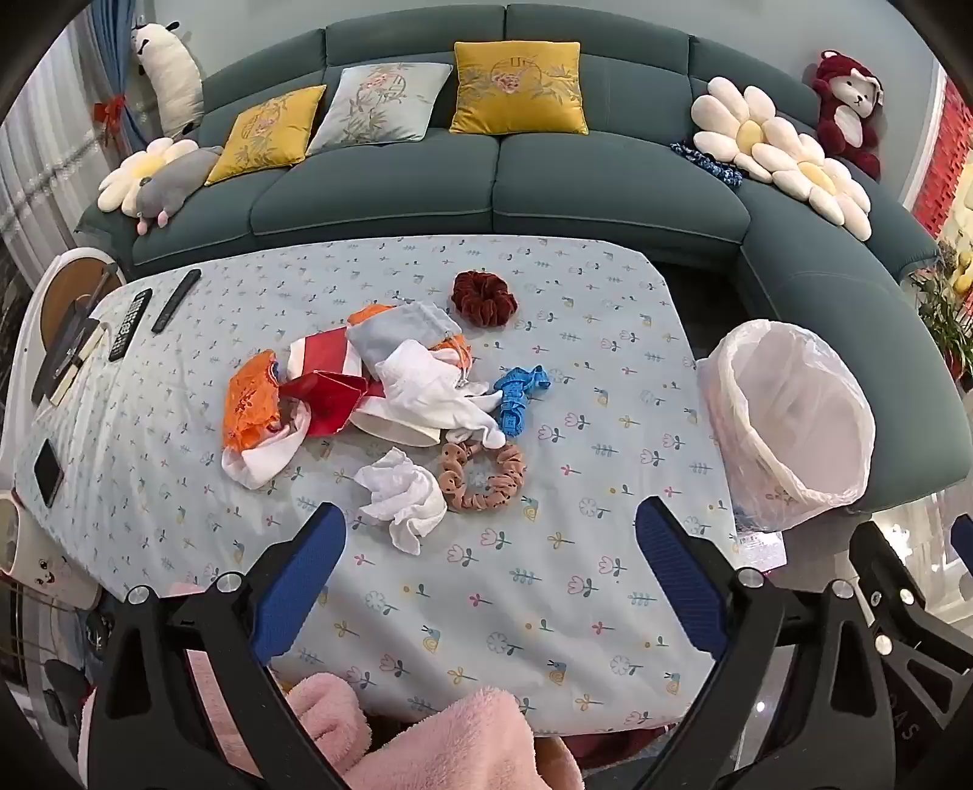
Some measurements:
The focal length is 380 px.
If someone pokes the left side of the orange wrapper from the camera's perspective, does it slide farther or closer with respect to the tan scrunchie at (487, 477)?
closer

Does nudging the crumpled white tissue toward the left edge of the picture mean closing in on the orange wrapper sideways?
yes

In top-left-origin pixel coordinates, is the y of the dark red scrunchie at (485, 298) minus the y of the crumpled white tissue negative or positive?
negative

